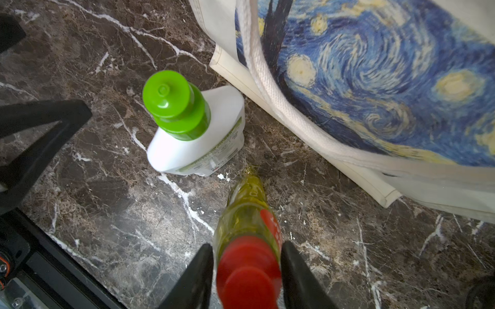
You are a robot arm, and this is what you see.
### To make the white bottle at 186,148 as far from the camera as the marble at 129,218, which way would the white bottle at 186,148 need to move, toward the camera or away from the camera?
away from the camera

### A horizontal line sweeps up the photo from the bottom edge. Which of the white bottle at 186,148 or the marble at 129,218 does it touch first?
the marble

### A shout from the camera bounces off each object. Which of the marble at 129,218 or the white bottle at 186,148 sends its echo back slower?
the marble

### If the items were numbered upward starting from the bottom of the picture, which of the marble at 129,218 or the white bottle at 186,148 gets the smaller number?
the marble

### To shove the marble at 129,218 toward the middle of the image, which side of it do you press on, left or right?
left

